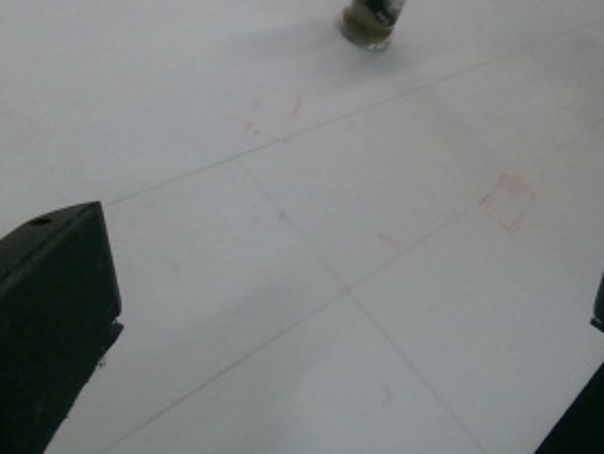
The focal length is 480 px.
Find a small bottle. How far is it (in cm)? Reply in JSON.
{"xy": [361, 32], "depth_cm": 33.2}
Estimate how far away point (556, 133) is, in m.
0.355
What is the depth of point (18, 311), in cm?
6.3
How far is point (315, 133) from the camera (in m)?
0.278
